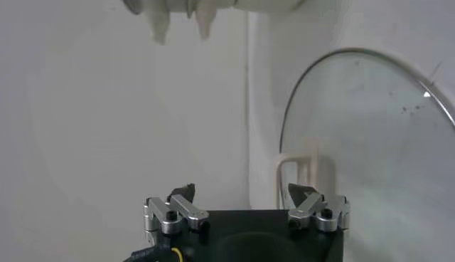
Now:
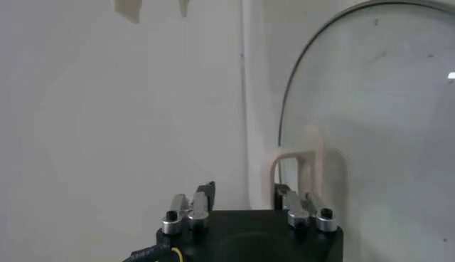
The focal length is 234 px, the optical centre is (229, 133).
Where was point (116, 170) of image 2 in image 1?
[128, 171]
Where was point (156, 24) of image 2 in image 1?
[168, 39]
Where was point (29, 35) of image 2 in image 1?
[54, 48]
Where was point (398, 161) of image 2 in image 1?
[370, 166]
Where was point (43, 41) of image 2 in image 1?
[66, 53]
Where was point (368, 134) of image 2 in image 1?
[350, 146]
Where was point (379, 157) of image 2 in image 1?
[358, 163]
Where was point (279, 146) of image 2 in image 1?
[280, 153]
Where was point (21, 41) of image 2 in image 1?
[47, 53]
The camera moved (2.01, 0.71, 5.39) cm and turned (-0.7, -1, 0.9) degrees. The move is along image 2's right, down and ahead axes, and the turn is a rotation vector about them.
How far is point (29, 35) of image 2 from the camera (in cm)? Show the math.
Same point in image 1: (54, 48)
Lens distortion: small
With the camera's turn undone = (54, 48) rotated by (0.7, 1, -0.9) degrees = (58, 49)
Shift in x = 58 - 29 = 29 px
Pixels from centre = 58 - 229 = -171 px
Depth = (focal length * move right - pixels from centre * move ahead) / shift = (234 * 2.01 - (-171) * 5.39) / 29 = (470.34 - (-921.69)) / 29 = 1392.03 / 29 = 48.0 cm
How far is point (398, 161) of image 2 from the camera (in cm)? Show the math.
Same point in image 1: (370, 166)
Lens distortion: small
With the camera's turn undone = (370, 166) rotated by (0.7, 1, -0.9) degrees = (376, 161)
Shift in x = 376 - 398 = -22 px
Pixels from centre = 376 - 229 = 147 px
Depth = (focal length * move right - pixels from centre * move ahead) / shift = (234 * 2.01 - 147 * 5.39) / (-22) = (470.34 - 792.33) / (-22) = -321.99 / (-22) = 14.6 cm
